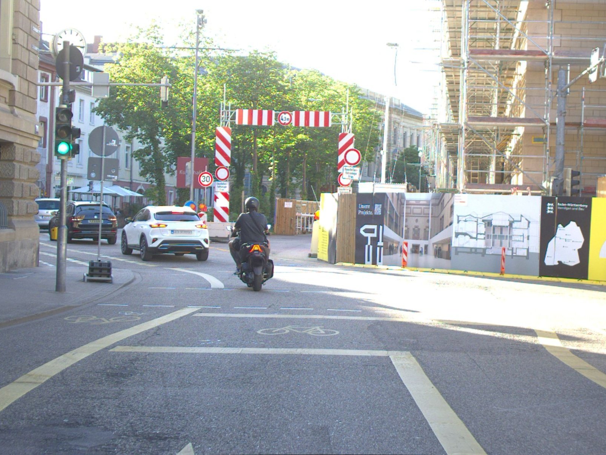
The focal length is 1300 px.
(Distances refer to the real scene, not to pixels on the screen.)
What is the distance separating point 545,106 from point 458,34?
792 cm

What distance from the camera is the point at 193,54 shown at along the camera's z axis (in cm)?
7317

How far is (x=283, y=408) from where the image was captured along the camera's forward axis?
1013cm

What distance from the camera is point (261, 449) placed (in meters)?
8.45

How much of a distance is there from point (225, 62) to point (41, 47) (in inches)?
1774

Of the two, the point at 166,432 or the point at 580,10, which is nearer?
the point at 166,432

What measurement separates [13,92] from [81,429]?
1897 centimetres

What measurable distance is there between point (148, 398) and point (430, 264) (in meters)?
23.8

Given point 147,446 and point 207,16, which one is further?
point 207,16

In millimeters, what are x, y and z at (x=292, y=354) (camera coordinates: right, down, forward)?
(-107, 1336, 13798)

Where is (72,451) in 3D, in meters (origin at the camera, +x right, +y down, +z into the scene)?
(-1.49, 1.43, 8.37)

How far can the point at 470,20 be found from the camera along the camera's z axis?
45.0 m

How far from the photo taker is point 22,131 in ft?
88.7

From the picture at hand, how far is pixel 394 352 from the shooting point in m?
14.3

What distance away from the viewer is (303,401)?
10.4m

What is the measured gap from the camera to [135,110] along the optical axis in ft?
222

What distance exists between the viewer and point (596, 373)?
42.7 feet

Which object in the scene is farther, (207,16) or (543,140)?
(207,16)

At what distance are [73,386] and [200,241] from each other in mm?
23966

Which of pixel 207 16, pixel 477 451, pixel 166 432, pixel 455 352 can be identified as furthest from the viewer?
pixel 207 16

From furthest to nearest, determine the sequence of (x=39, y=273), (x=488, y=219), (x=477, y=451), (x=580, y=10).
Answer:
(x=580, y=10), (x=488, y=219), (x=39, y=273), (x=477, y=451)

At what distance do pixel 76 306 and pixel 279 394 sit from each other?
9564 millimetres

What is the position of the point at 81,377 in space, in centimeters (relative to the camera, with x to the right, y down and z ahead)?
(-199, 134, 1170)
